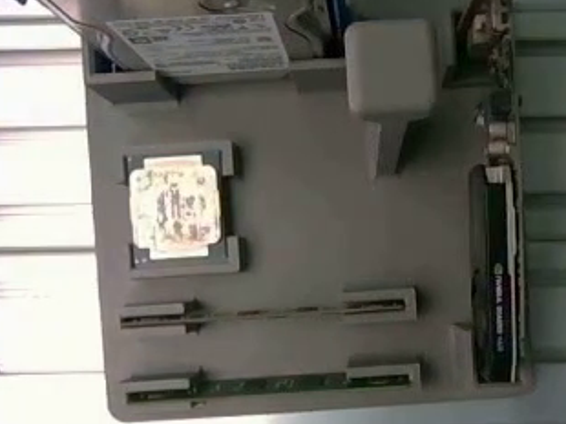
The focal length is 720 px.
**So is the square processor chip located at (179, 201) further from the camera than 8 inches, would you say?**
Yes.

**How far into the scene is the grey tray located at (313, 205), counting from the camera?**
14.3 inches.

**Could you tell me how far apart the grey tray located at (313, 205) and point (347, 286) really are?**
1.7 inches.

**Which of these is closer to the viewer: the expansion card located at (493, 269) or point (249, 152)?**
The expansion card located at (493, 269).

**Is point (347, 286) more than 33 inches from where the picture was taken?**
No.

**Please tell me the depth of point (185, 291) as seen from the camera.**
14.5 inches.

